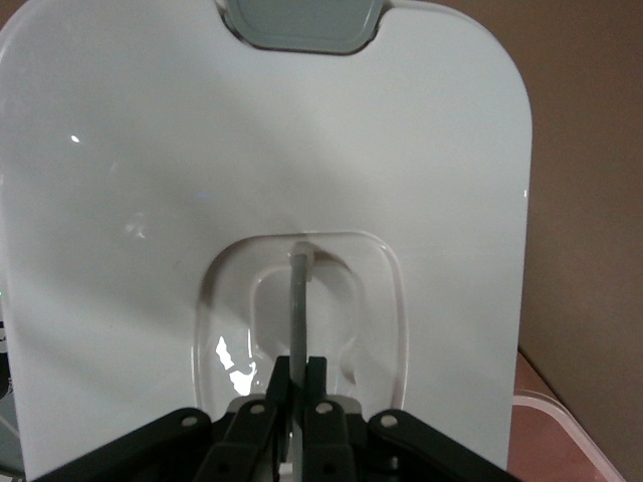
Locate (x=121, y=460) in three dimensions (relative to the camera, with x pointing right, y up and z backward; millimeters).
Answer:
(-49, -52, -94)

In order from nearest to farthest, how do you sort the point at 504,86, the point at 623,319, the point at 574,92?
the point at 504,86, the point at 574,92, the point at 623,319

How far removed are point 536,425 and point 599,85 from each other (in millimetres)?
343

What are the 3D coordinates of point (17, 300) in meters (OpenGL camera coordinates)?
(-0.124, -0.022, -0.156)

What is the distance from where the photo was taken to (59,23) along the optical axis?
0.450 ft

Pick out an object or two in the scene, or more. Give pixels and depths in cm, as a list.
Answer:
- grey clip [302, 26]: 15.5 cm
- lid [262, 142]: 15.6 cm

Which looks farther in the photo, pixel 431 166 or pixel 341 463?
pixel 431 166

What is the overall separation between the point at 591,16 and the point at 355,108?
364 mm

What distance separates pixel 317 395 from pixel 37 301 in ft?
0.400

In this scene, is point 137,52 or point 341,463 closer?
point 341,463

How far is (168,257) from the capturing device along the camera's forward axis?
161 millimetres

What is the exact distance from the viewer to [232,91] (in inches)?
5.95

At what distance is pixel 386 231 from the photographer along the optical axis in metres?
0.172

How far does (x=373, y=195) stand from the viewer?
168mm

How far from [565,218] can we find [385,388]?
0.370 metres

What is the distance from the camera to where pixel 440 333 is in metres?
0.180

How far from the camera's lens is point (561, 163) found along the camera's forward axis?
1.384 ft

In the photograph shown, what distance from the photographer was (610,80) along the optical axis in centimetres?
38.9
